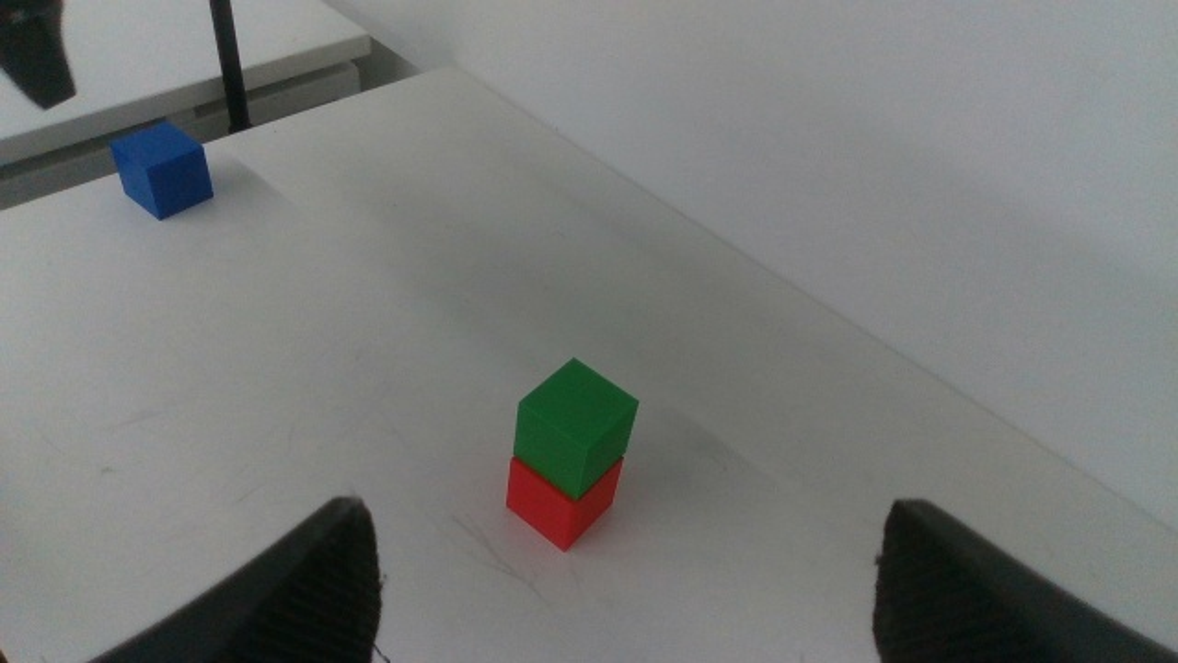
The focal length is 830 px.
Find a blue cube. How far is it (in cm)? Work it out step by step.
Position in the image: (164, 166)
Endpoints: (148, 128), (179, 213)
Size in the image = √((179 − 148)² + (213 − 128)²) = 90 px
Actual size ≈ 7.3 cm
Distance from the camera = focal length × actual size / size in the image = 830 × 7.3 / 90 = 67.3 cm
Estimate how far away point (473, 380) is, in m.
0.62
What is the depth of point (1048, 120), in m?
0.54
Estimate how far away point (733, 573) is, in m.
0.54
